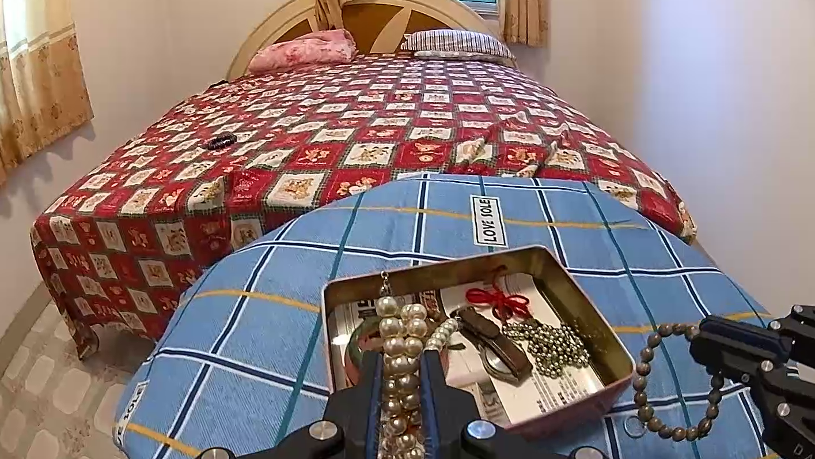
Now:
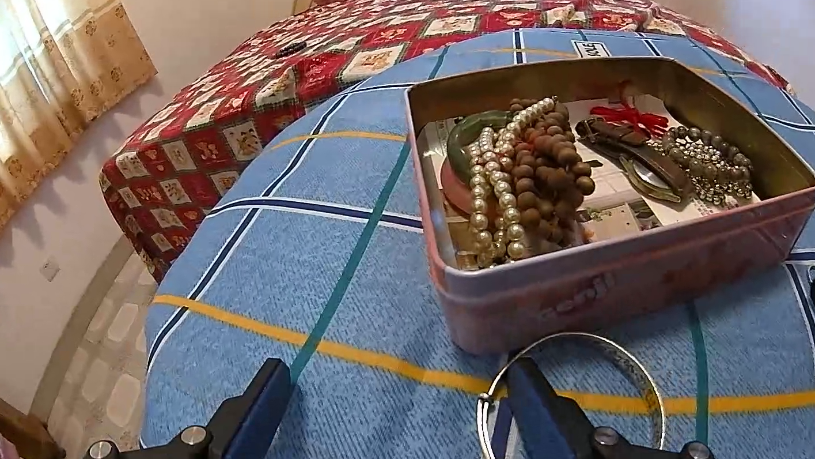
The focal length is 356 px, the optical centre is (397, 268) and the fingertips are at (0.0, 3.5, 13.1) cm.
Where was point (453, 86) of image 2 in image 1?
[357, 281]
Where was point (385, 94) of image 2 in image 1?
[304, 254]
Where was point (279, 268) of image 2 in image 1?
[234, 422]
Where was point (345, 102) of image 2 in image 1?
[272, 257]
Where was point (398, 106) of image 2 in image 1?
[314, 274]
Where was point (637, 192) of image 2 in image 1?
[486, 372]
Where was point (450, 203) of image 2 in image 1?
[350, 380]
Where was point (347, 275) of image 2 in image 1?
[282, 432]
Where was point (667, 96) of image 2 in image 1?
[536, 272]
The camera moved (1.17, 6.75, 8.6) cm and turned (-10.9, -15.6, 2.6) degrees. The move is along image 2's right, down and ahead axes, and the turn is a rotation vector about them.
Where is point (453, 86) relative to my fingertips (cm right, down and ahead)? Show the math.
Same point in image 1: (357, 281)
Lens distortion: too large to triangulate
Depth by eye ≈ 19.5 cm
Right of the camera ≈ 3.4 cm
Down from the camera ≈ -11.1 cm
From the fingertips = (right, down, depth) − fingertips = (3.4, -11.1, 19.5) − (0.0, 3.5, 13.1) = (3.4, -14.6, 6.4) cm
Would closing now pinch that exact spot? no
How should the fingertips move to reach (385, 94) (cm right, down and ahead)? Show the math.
Same point in image 1: (304, 254)
Lens distortion: too large to triangulate
Depth by eye ≈ 27.9 cm
Right of the camera ≈ -1.0 cm
Down from the camera ≈ -15.0 cm
From the fingertips = (right, down, depth) − fingertips = (-1.0, -15.0, 27.9) − (0.0, 3.5, 13.1) = (-1.0, -18.5, 14.8) cm
Would closing now pinch that exact spot? no
